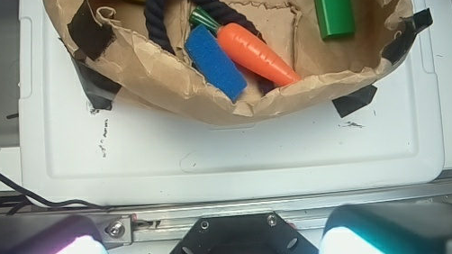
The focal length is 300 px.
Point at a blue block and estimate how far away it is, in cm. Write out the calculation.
Location: (214, 65)
Endpoints: (191, 33), (238, 96)
Apparent size = √((238 − 191)² + (96 − 33)²) = 79 px
Physical size ≈ 7.0 cm
Depth = focal length × physical size / apparent size = 300 × 7.0 / 79 = 26.6 cm
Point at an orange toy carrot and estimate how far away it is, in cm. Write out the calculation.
Location: (240, 45)
Endpoints: (235, 61), (254, 35)
Apparent size = √((254 − 235)² + (61 − 35)²) = 32 px
Physical size ≈ 2.8 cm
Depth = focal length × physical size / apparent size = 300 × 2.8 / 32 = 26.2 cm
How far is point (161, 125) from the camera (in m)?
0.29
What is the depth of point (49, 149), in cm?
29.1
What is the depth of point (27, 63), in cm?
29.8
